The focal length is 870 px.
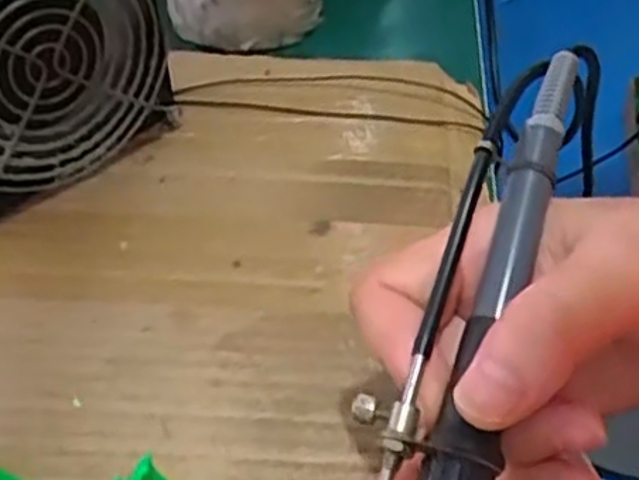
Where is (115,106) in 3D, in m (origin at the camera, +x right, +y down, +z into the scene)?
(-0.091, -0.059, 0.386)

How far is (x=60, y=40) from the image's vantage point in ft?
1.147

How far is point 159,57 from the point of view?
0.386m

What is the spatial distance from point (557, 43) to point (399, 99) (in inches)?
59.53

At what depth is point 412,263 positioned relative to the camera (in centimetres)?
26.1

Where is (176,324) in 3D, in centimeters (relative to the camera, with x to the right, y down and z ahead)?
(-5.6, 3.3, 33.9)

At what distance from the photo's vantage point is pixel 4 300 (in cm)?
34.7

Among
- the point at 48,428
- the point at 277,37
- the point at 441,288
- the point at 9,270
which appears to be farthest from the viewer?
the point at 277,37

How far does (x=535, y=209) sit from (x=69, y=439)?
17.6 cm

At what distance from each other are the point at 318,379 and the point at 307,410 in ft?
0.048

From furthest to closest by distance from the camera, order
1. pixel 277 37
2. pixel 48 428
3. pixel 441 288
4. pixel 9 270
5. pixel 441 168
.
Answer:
pixel 277 37 > pixel 441 168 > pixel 9 270 > pixel 48 428 > pixel 441 288

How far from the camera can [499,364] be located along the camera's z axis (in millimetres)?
220

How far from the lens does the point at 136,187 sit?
1.289 ft

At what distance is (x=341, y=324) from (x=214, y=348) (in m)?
0.050

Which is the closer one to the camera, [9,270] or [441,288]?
[441,288]

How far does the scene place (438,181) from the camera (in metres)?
0.391

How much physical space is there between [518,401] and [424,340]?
31 millimetres

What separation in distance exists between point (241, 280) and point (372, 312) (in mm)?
111

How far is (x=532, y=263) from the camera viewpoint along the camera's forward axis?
0.828 ft

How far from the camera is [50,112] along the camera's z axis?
0.366 m

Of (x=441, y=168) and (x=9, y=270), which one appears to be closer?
(x=9, y=270)

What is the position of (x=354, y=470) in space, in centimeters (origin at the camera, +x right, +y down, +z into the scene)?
(1.2, 7.9, 29.4)

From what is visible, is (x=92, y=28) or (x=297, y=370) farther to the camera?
(x=92, y=28)
